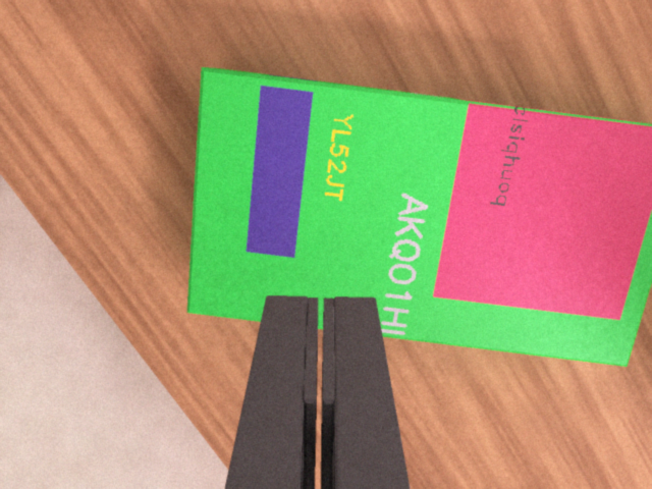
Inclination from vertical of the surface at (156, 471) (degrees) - 0 deg
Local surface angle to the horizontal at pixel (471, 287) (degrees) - 0 deg
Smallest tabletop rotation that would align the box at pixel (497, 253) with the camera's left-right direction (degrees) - 7 deg
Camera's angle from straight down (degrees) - 16 deg
